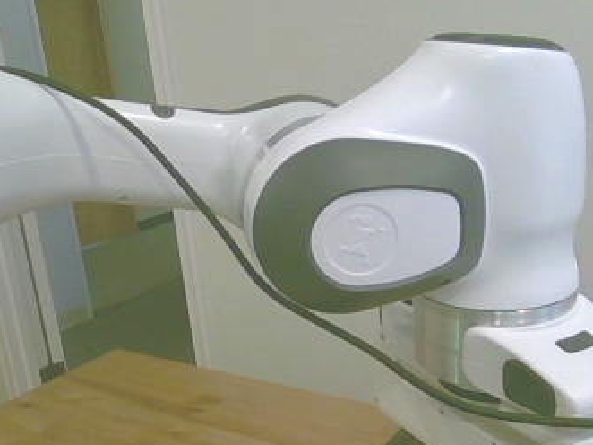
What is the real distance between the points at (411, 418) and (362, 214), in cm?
20.4
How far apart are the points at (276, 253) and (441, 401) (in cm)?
17.3
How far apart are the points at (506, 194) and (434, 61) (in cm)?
7.0
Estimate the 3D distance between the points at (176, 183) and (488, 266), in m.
0.186
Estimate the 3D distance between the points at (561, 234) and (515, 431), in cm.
11.0
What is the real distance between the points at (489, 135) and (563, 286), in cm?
8.9
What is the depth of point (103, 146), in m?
0.410
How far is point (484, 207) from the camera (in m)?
0.332
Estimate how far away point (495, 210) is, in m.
0.334
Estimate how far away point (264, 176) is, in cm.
32.9
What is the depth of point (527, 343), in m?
0.347
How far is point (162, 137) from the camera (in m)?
0.418
